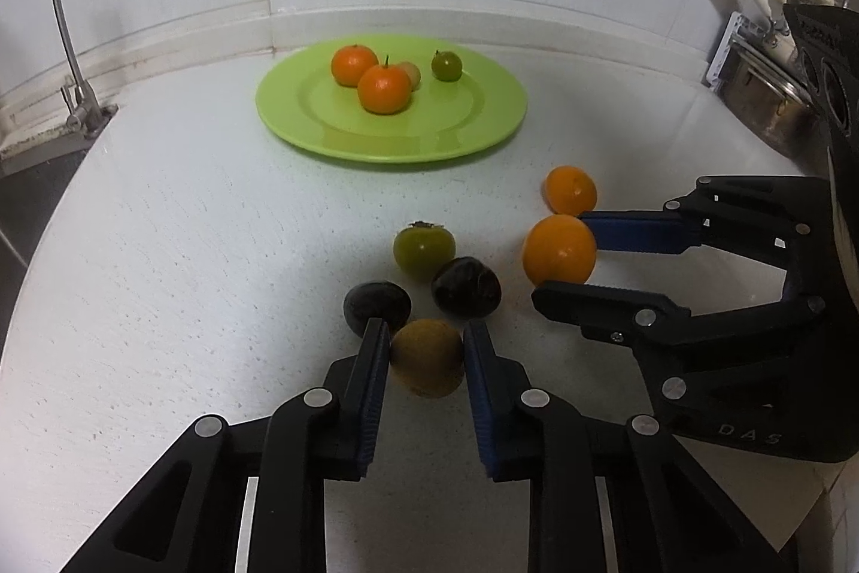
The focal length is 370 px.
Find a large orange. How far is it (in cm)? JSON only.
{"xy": [559, 250], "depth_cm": 14.2}
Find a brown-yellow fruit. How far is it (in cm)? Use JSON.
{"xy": [427, 358], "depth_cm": 11.6}
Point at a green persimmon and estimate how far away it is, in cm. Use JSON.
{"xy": [424, 252], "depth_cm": 16.8}
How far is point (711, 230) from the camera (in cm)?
12.1
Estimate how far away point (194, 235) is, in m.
0.19
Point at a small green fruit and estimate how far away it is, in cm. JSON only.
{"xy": [446, 64], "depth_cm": 30.2}
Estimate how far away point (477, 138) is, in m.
0.24
